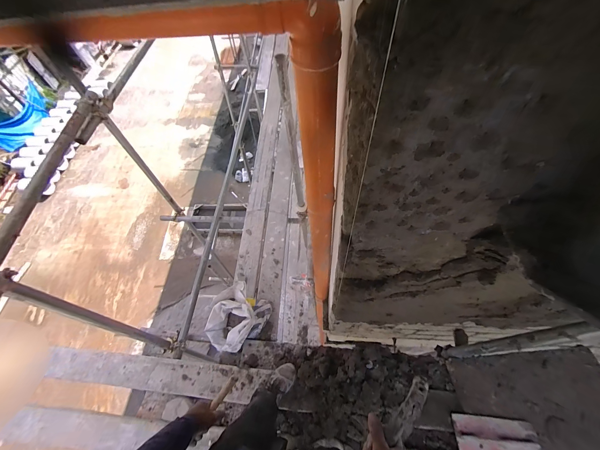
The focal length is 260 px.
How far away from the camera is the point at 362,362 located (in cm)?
118.3

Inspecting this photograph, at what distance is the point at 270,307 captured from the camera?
58.91 inches

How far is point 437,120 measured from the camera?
0.33 meters

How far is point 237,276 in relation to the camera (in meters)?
1.61

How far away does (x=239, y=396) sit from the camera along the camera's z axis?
4.013 ft

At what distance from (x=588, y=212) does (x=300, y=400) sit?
1233mm

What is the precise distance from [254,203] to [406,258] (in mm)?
1353

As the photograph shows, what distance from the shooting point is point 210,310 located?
1.44 metres

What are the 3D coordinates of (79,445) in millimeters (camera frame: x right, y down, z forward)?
(-991, 994, 1164)

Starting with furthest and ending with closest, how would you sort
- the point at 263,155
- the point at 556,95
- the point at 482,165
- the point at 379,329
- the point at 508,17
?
the point at 263,155, the point at 379,329, the point at 482,165, the point at 556,95, the point at 508,17

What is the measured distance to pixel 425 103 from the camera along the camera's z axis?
0.32m

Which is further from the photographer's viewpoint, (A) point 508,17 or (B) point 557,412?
(B) point 557,412

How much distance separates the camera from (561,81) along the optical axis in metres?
0.28

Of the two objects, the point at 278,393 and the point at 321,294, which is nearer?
the point at 278,393

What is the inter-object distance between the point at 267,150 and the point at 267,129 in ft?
0.78

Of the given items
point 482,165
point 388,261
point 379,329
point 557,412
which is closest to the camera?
point 482,165

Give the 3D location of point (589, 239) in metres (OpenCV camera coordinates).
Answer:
(0.431, 0.022, 0.386)

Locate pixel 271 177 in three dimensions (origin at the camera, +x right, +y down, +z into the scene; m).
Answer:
(-0.220, -0.374, 2.031)

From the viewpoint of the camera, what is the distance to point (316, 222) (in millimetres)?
1090

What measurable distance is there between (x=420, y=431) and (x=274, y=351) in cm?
73.9

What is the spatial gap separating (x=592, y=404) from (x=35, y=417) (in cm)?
245.2

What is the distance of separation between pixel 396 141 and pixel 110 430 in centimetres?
170.8

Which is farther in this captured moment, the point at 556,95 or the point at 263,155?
the point at 263,155
